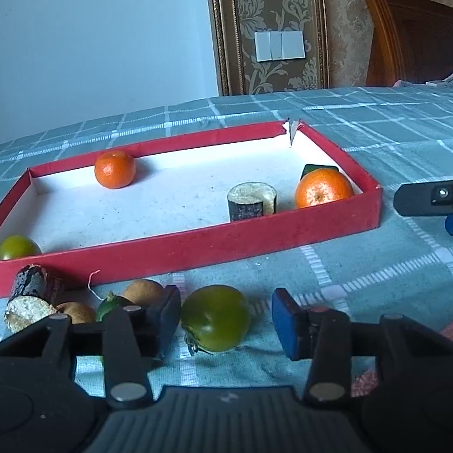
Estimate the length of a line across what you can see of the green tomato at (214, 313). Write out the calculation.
Real span ≈ 3.2 cm
Opposite edges: (209, 285), (221, 351)
Span in the image = √((221 − 209)² + (351 − 285)²) = 67 px
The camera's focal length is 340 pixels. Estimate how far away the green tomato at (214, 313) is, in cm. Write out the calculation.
Depth = focal length × real span ÷ span in the image = 340 × 3.2 ÷ 67 = 16.2 cm
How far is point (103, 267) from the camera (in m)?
0.204
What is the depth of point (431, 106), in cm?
57.9
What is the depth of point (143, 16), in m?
0.787
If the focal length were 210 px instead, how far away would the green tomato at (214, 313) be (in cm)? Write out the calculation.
Depth = focal length × real span ÷ span in the image = 210 × 3.2 ÷ 67 = 10.0 cm
